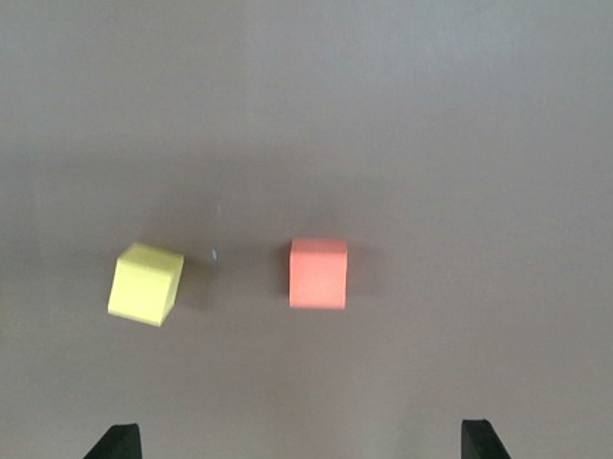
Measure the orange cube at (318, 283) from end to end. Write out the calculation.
True size: about 8.0 cm
Edges: (318, 239), (318, 308)
Size in the image = 308 - 239 = 69 px
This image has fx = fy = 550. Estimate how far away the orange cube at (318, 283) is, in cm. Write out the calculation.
Depth = focal length * true size / size in the image = 550 * 8.0 / 69 = 63.8 cm
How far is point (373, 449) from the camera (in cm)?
72.7
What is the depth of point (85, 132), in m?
0.605
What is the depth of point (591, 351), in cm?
69.4
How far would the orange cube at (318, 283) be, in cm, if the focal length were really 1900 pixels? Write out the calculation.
Depth = focal length * true size / size in the image = 1900 * 8.0 / 69 = 220.3 cm
